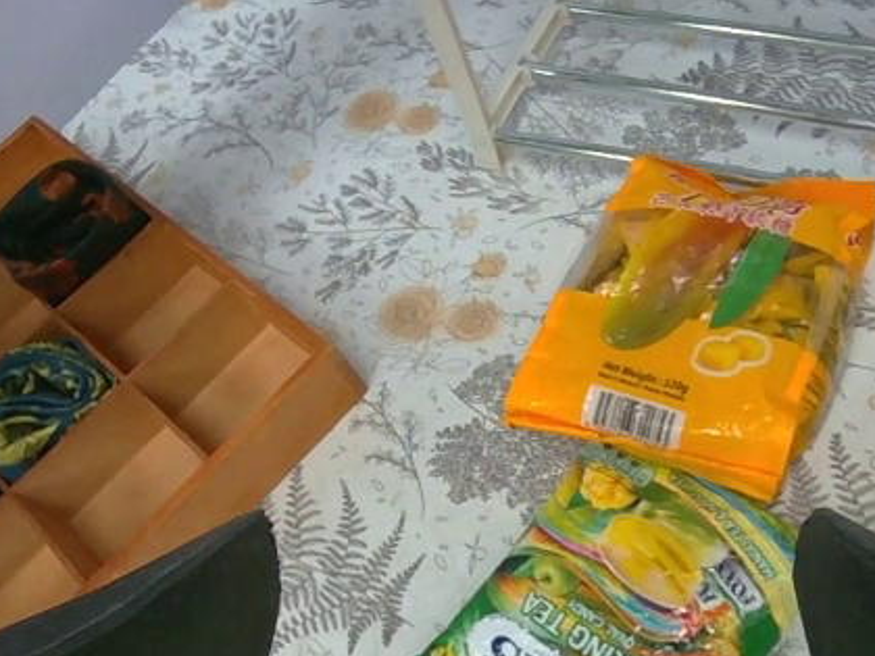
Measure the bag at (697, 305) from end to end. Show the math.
Physical size: about 13.3 cm
Edges: (573, 269), (843, 349)
Size in pixels = sqrt((843 - 573)^2 + (349 - 269)^2) = 282 px
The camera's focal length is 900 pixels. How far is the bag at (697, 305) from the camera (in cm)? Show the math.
Depth = focal length * physical size / size in pixels = 900 * 13.3 / 282 = 42.4 cm
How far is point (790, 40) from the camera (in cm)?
56.0
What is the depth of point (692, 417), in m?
0.395
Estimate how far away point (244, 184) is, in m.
0.619
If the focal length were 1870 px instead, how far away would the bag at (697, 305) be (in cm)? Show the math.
Depth = focal length * physical size / size in pixels = 1870 * 13.3 / 282 = 88.2 cm
